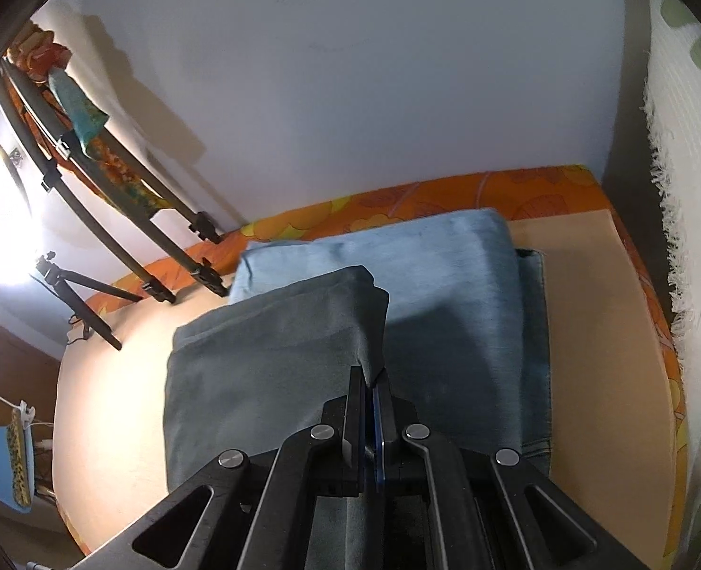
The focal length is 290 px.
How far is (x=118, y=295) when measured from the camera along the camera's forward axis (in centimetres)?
37.1

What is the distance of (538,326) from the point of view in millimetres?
151

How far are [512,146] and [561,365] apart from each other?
219 millimetres

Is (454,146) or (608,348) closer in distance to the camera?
(608,348)

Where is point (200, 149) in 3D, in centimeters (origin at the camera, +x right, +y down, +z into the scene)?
(-16.1, -14.6, 26.2)

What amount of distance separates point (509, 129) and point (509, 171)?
0.063 metres

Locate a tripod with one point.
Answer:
(75, 296)

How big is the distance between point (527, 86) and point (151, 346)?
539mm

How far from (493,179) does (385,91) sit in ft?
0.512

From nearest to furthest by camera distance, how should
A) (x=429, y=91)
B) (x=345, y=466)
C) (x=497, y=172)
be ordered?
(x=345, y=466), (x=429, y=91), (x=497, y=172)

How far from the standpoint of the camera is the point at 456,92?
8.11 inches

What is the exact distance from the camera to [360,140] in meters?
0.263

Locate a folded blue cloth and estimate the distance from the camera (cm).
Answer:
(454, 277), 16.7 cm

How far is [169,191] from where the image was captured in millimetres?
296

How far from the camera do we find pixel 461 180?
0.296 metres

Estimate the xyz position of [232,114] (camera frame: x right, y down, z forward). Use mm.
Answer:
(-112, -162, 229)

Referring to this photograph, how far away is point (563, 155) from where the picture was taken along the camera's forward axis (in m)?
0.242

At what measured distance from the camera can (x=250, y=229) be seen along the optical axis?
36.7 cm

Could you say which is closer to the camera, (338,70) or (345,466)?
(345,466)
